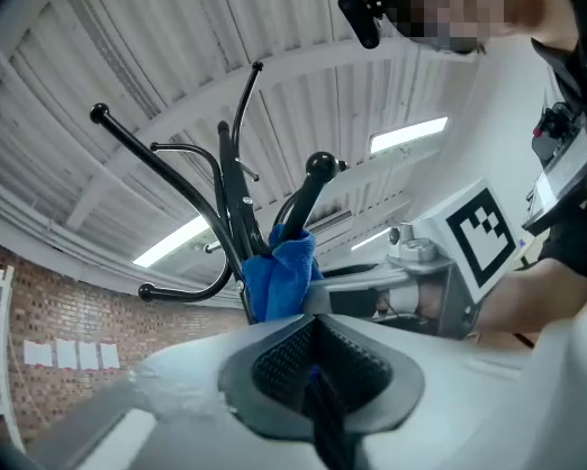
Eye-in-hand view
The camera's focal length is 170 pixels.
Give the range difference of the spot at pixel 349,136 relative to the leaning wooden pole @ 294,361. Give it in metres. Not in frame
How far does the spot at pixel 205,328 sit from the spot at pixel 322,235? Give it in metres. 3.27 meters
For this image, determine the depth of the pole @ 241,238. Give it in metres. 0.19 meters
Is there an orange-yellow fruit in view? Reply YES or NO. NO
